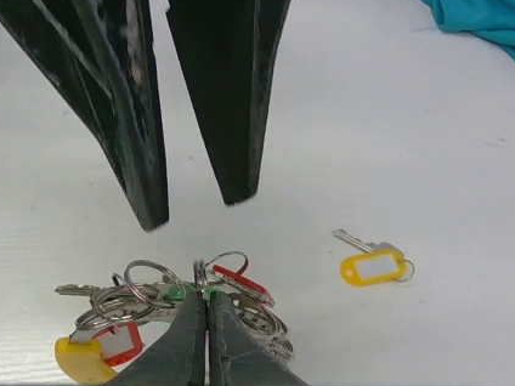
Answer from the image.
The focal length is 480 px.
> How much is the width of the yellow tag at <380, 266>?
0.9 inches
> Guess how far the yellow tag at <380, 266> is from the lens.
13.1 inches
